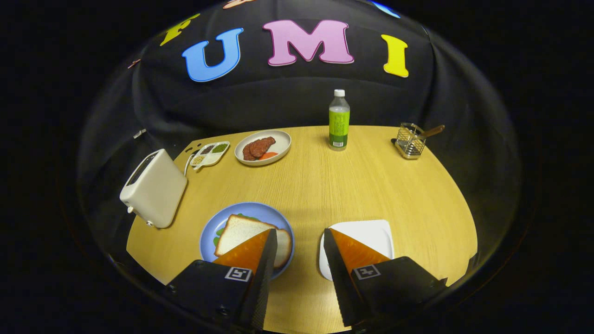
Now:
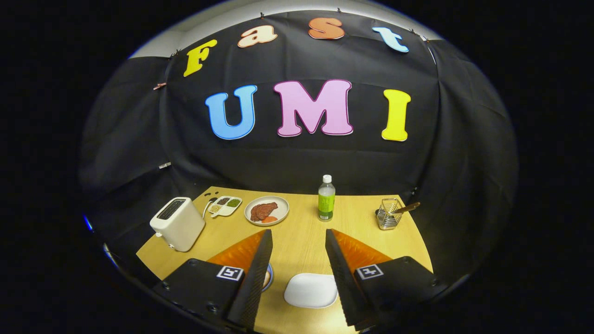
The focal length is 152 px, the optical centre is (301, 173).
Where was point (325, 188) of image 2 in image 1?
[337, 105]
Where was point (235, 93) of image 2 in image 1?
[218, 37]
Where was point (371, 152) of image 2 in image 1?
[375, 83]
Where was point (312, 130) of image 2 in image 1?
[308, 58]
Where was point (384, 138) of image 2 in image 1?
[387, 71]
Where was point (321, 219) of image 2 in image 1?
[335, 148]
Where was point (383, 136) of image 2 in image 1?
[385, 69]
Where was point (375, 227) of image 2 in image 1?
[397, 156]
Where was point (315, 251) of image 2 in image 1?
[340, 189]
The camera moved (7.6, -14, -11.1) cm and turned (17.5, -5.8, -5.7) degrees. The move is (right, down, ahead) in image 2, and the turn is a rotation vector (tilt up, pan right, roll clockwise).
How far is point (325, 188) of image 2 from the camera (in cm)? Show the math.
Same point in image 1: (337, 105)
Lens distortion: too large to triangulate
Depth ≈ 51.6 cm
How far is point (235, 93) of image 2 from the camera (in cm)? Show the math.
Same point in image 1: (218, 37)
Lens distortion: too large to triangulate
Depth ≈ 63.3 cm
